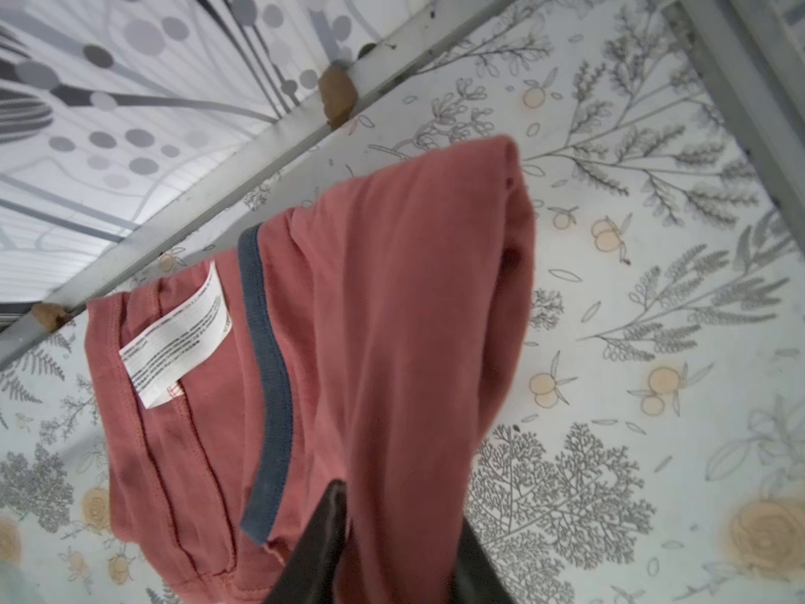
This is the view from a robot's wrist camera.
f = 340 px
1. What side-to-side motion aligns the claw with the white label? (in m) Just the number. Positive means right.
-0.124
2. What's the camera depth reading for the white label? (in m) Just the number.
0.193
